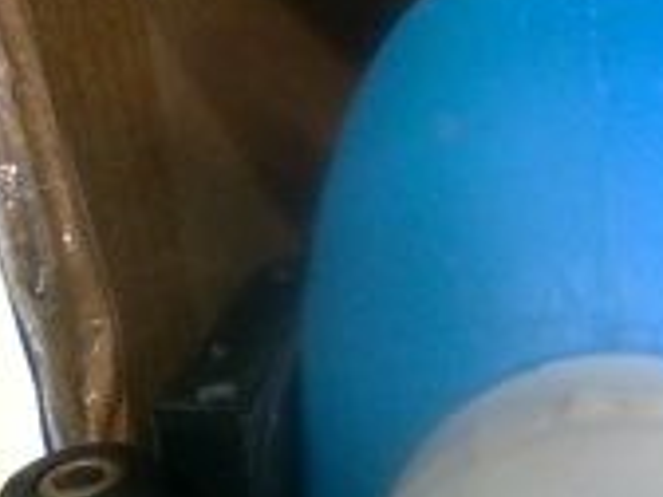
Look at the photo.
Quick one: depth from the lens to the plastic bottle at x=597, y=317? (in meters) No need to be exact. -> 0.06 m
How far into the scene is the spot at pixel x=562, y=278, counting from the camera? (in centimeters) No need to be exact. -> 7 cm
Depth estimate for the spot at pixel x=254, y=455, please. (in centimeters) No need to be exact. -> 7 cm
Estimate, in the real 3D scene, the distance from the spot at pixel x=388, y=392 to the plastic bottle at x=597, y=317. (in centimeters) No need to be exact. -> 2 cm
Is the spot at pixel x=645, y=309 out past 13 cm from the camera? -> no
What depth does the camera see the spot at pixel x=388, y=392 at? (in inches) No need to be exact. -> 3 in
